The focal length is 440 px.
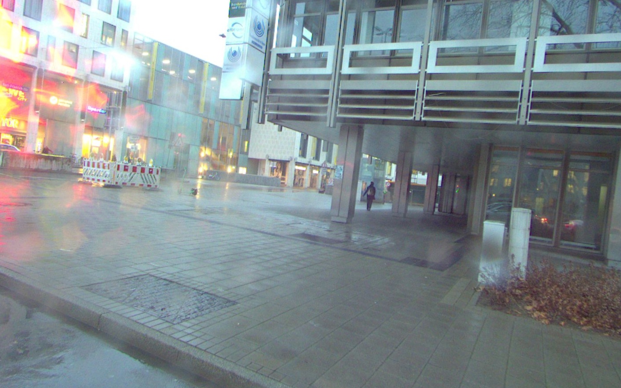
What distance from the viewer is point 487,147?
1505 cm

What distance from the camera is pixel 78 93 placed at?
50290mm

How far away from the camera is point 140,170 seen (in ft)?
64.1

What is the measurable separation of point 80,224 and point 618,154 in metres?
14.6

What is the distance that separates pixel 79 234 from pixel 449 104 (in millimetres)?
9921

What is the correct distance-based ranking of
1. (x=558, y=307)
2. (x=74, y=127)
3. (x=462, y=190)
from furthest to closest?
(x=74, y=127) > (x=462, y=190) > (x=558, y=307)

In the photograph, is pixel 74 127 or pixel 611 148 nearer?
pixel 611 148

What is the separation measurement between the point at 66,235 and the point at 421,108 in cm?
888

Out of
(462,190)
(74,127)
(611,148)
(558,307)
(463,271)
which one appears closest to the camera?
(558,307)

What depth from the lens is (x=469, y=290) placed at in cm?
700

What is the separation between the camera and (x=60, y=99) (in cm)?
4861

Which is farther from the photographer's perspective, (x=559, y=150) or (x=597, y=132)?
(x=559, y=150)

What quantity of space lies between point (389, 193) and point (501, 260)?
4770 centimetres

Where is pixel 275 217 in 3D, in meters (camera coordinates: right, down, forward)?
(-1.10, 0.72, 13.79)

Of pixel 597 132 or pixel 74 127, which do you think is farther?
pixel 74 127

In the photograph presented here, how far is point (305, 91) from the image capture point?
47.4 feet

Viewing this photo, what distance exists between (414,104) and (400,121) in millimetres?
616

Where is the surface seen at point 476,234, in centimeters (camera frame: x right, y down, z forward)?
(560, 132, 1512)

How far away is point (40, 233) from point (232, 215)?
6056 mm

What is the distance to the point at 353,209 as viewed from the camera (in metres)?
14.4

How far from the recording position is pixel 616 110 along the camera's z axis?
10.8 metres

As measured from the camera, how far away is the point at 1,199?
10.8 meters

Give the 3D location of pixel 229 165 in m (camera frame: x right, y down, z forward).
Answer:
(-14.15, -4.82, 75.15)
